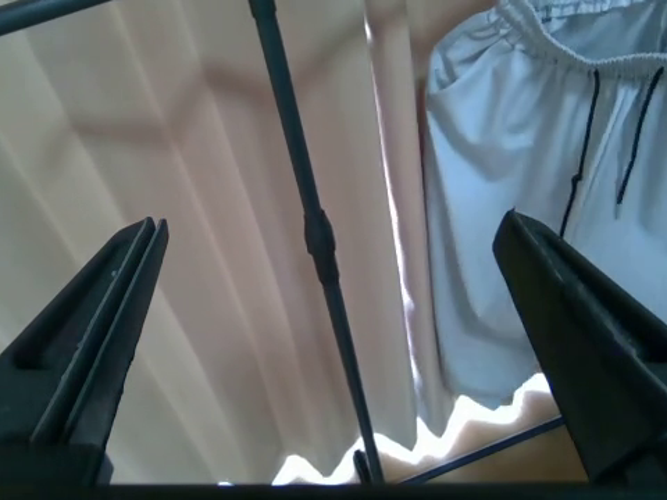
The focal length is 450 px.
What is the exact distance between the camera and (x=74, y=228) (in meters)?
0.602

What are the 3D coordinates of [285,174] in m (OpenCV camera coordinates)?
(-0.074, -0.113, 0.679)

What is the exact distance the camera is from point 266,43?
393mm

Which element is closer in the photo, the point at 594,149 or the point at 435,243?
the point at 594,149

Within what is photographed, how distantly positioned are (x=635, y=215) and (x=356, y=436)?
813 millimetres

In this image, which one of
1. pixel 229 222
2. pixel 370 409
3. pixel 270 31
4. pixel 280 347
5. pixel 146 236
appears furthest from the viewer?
pixel 370 409

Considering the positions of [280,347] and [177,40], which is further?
[280,347]

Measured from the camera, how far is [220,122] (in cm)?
55.8

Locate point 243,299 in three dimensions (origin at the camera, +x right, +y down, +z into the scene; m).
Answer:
(-0.162, 0.088, 0.807)

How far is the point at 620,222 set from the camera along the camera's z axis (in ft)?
2.040

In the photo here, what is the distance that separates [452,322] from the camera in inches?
35.52

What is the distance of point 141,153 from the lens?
1.910ft

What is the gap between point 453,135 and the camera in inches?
25.86

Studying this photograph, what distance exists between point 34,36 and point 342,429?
3.162ft

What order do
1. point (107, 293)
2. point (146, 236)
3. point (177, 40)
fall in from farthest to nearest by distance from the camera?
point (177, 40) > point (146, 236) > point (107, 293)

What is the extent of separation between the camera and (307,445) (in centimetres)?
106.0

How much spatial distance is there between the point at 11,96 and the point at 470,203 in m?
0.620

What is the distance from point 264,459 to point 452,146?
79.3 cm

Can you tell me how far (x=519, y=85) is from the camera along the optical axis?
578mm

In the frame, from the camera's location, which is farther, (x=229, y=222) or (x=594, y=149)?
(x=229, y=222)

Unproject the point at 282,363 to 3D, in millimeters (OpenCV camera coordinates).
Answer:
(-102, 221, 886)

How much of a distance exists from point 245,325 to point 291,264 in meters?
0.176

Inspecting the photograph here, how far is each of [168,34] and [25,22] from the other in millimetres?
198
